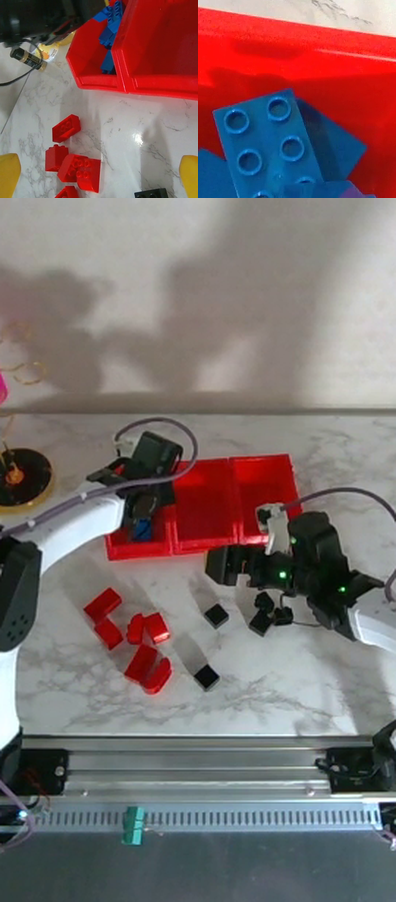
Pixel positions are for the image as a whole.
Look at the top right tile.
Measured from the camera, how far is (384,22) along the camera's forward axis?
217mm

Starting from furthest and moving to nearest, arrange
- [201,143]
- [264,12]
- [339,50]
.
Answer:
[264,12]
[201,143]
[339,50]

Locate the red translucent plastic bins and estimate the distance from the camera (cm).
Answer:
(270, 67), 14.1 cm

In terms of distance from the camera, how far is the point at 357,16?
218mm

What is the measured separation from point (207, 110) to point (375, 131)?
84 millimetres

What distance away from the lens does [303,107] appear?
0.163 m

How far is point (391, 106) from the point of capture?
0.147 metres

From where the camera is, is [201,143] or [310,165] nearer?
[310,165]

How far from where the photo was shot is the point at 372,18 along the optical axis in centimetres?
21.8

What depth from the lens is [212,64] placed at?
145mm

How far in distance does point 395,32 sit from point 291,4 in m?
0.062

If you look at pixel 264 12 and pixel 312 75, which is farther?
pixel 264 12

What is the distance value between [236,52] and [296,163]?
4.5 cm

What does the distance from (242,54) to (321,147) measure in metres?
0.051

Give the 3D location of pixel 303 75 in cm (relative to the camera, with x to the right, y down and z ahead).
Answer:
(0.3, -0.9, 14.3)

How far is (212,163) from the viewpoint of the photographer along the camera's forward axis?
0.156 m

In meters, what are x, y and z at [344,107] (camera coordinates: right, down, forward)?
(0.021, 0.004, 0.160)

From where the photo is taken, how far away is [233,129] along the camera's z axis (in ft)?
0.455
